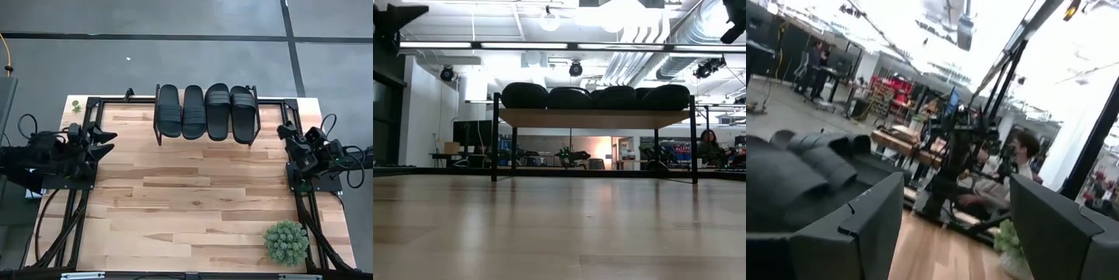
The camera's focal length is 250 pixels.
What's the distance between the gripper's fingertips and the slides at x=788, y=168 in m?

around 0.243 m

